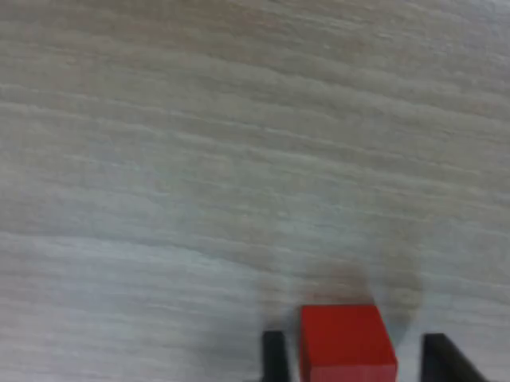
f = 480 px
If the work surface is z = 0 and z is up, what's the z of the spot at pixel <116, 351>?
Roughly 0 centimetres

